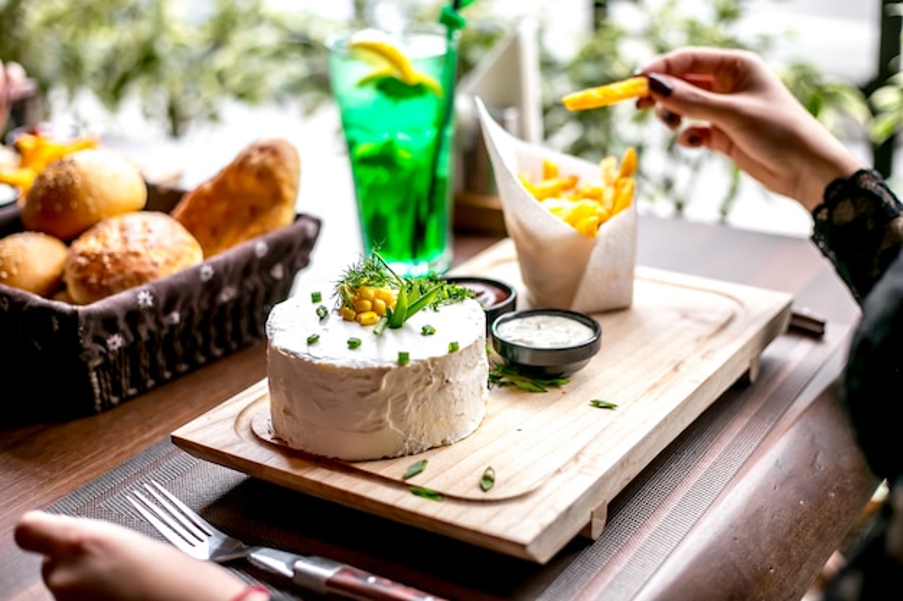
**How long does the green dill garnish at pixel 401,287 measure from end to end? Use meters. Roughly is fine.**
Probably 0.07 meters.

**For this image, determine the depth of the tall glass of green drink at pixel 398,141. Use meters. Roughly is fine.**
Roughly 1.08 meters from the viewpoint.

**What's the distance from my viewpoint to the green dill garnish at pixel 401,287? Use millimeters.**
Roughly 863 millimeters from the viewpoint.

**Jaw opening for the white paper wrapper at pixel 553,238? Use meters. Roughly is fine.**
Maybe 0.08 meters.

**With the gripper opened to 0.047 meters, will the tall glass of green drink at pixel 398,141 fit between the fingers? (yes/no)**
no

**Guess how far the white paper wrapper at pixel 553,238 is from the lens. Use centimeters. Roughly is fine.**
Roughly 100 centimeters from the viewpoint.

